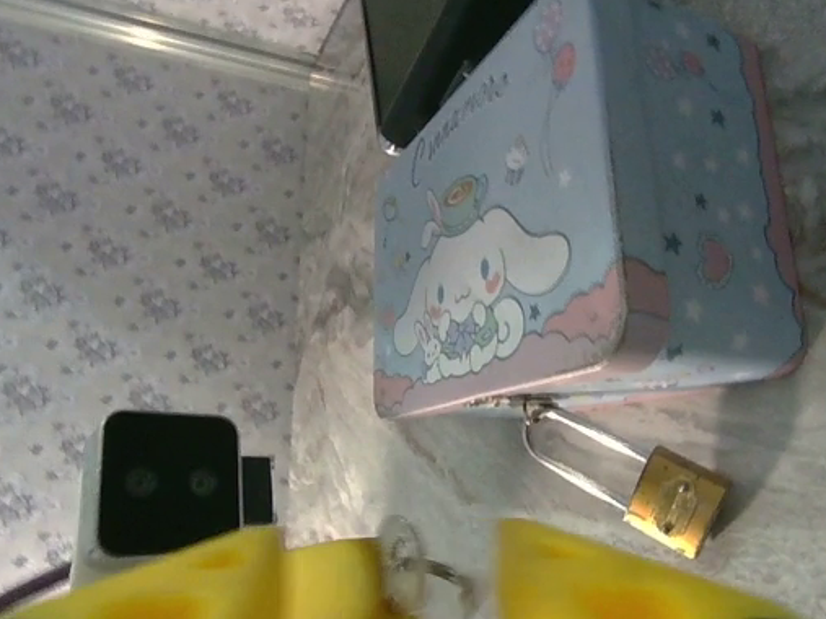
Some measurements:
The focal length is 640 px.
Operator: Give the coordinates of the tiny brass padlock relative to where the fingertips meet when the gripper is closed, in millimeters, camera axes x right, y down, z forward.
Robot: 96, 26, 117
